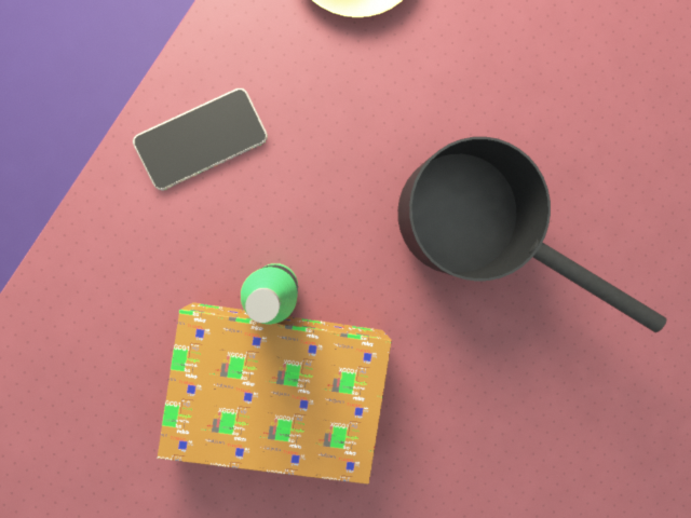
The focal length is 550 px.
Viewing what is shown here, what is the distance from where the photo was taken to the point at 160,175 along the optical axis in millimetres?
697

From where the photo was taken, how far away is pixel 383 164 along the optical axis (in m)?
0.727

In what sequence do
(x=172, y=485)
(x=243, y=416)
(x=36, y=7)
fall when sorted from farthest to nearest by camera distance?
(x=36, y=7) → (x=172, y=485) → (x=243, y=416)

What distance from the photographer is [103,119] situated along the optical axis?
4.769ft

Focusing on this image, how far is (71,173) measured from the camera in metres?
1.451

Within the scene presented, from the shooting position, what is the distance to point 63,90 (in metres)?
1.444

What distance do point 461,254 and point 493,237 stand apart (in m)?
0.049

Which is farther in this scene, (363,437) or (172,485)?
(172,485)

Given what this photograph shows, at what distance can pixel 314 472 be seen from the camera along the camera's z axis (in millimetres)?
652

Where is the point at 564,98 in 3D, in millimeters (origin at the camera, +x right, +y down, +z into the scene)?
(297, -218, 743)

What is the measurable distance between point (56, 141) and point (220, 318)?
1.086 meters

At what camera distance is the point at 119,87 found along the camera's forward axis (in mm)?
1455

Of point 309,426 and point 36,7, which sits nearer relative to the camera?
point 309,426

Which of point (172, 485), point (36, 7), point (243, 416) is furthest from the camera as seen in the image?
point (36, 7)

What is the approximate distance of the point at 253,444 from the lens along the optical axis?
64.5cm

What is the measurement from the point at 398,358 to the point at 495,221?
0.740 feet

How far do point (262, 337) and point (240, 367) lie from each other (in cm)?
4.4

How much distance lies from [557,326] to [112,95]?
1.266m

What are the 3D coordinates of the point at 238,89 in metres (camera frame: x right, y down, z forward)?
(-0.138, -0.219, 0.702)

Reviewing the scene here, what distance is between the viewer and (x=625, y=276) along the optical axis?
75.7cm

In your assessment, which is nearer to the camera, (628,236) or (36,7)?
(628,236)

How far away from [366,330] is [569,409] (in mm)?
311

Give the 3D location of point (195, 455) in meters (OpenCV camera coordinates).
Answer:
(-0.175, 0.231, 0.641)
